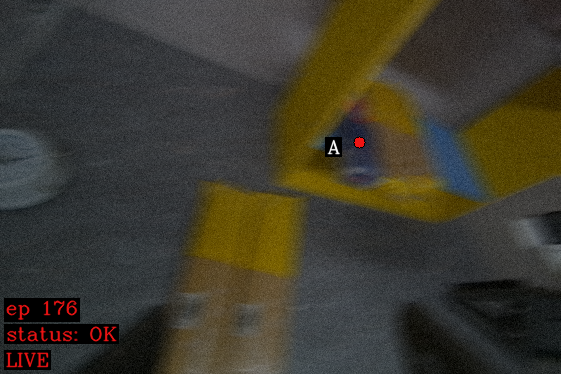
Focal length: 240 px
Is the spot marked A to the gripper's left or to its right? right
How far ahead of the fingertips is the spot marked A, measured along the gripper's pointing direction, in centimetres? 28.7 centimeters
